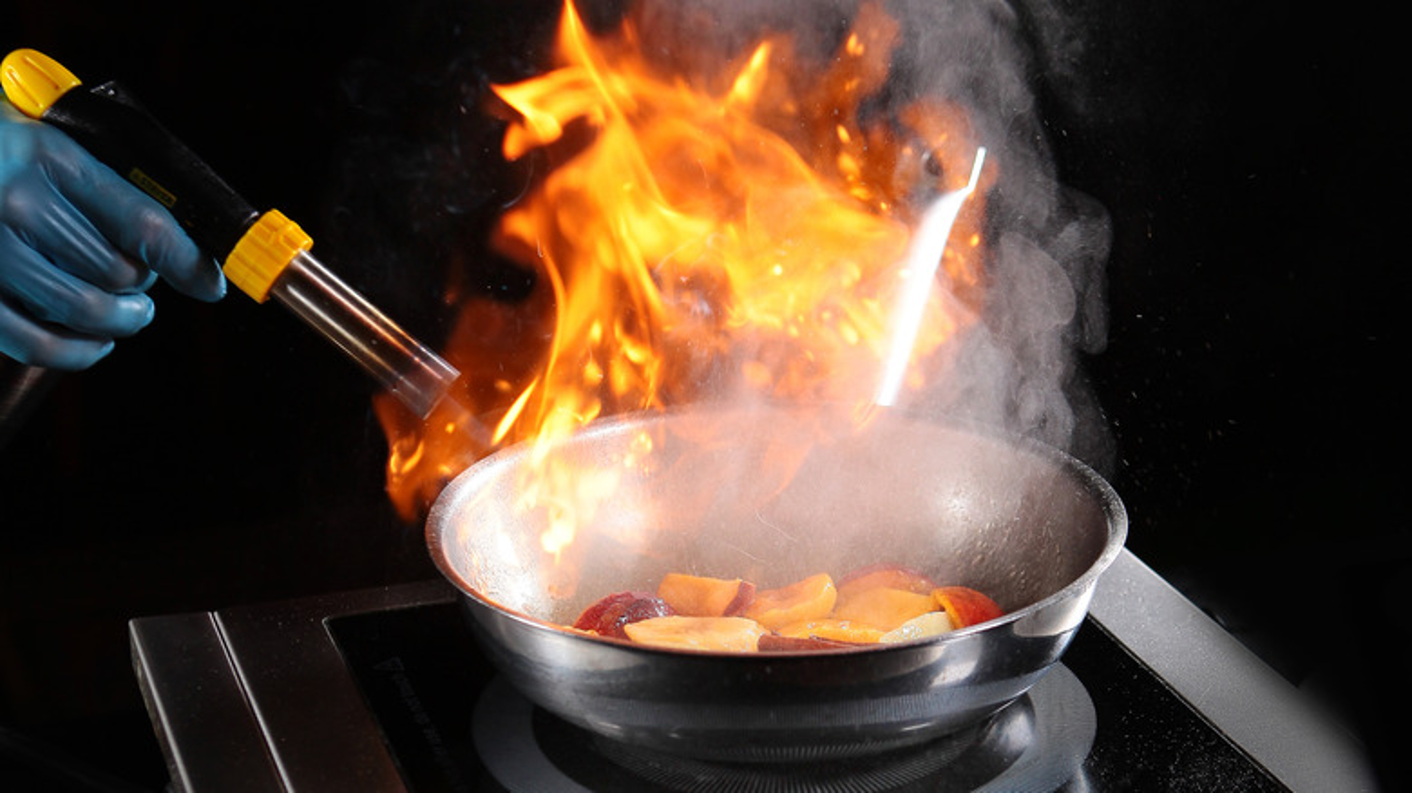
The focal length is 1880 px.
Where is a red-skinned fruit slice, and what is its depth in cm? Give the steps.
Position in the image: (884, 607)
Edge pixels: (833, 609), (934, 603)
Size in pixels = sqrt((934 - 833)^2 + (609 - 603)^2) = 101 px
Actual size ≈ 4.1 cm
Distance from the camera = focal length * actual size / size in pixels = 1880 * 4.1 / 101 = 76.3 cm
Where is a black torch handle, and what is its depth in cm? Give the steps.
Position in the image: (154, 163)
Edge pixels: (66, 91), (243, 234)
Size in pixels = sqrt((243 - 66)^2 + (234 - 91)^2) = 228 px
Actual size ≈ 9.3 cm
Distance from the camera = focal length * actual size / size in pixels = 1880 * 9.3 / 228 = 76.7 cm
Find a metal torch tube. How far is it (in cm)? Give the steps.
Position in the image: (364, 334)
Edge pixels: (285, 270), (444, 395)
Size in pixels = sqrt((444 - 285)^2 + (395 - 270)^2) = 202 px
Actual size ≈ 8.1 cm
Distance from the camera = focal length * actual size / size in pixels = 1880 * 8.1 / 202 = 75.4 cm
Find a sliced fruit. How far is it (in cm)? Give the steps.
Position in the image: (697, 632)
Edge pixels: (623, 629), (764, 634)
Size in pixels = sqrt((764 - 623)^2 + (634 - 629)^2) = 141 px
Actual size ≈ 5.3 cm
Distance from the camera = focal length * actual size / size in pixels = 1880 * 5.3 / 141 = 70.7 cm
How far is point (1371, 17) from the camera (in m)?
1.000
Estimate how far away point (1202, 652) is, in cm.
76.3
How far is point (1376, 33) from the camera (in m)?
0.998
